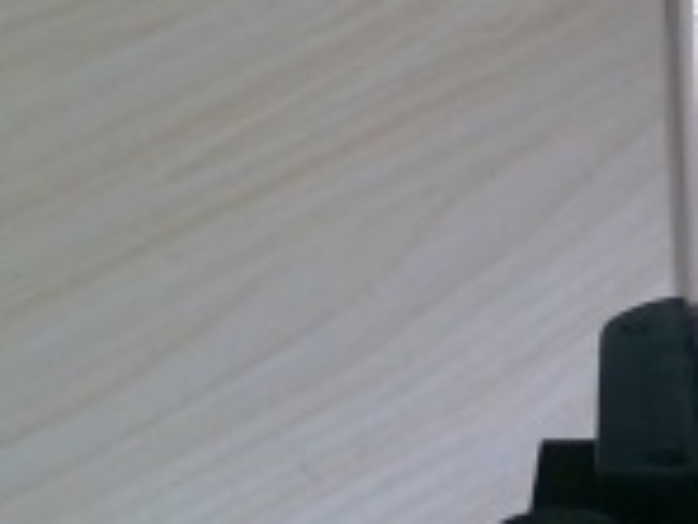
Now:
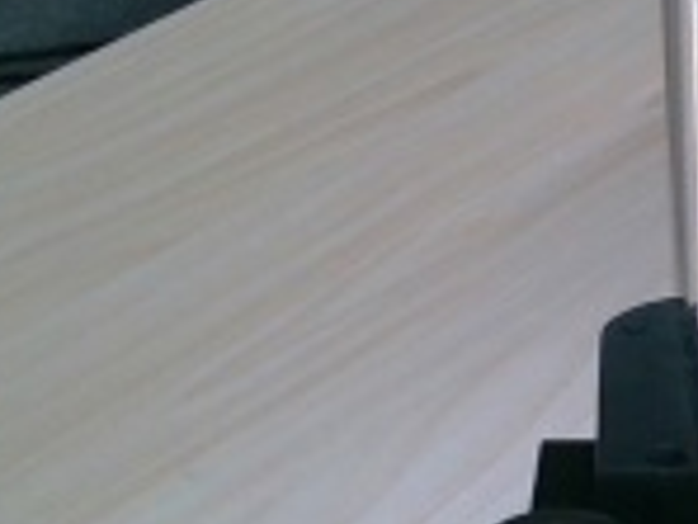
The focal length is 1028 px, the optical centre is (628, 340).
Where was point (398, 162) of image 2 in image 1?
out of view
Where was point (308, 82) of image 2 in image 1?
out of view
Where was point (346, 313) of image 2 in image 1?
[352, 101]
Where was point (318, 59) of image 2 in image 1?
out of view
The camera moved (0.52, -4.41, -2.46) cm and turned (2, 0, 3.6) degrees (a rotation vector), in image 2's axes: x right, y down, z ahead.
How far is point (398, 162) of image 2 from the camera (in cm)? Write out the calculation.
Same point in image 1: out of view, so can't triangulate
Estimated depth ≈ 35.0 cm
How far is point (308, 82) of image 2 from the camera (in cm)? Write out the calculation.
Same point in image 1: out of view, so can't triangulate
Estimated depth ≈ 37.8 cm
